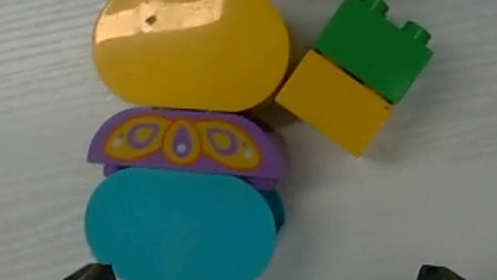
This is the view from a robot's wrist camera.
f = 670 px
Measured end to end, the green lego at (382, 53) is approximately 31 millimeters.
A grasp on the green lego at (382, 53) requires a jaw opening of about 18 millimeters.
A grasp on the small yellow block at (323, 95) requires a jaw opening of about 18 millimeters.
Relative to the camera, the small yellow block at (323, 95) sits at a depth of 202 millimeters.
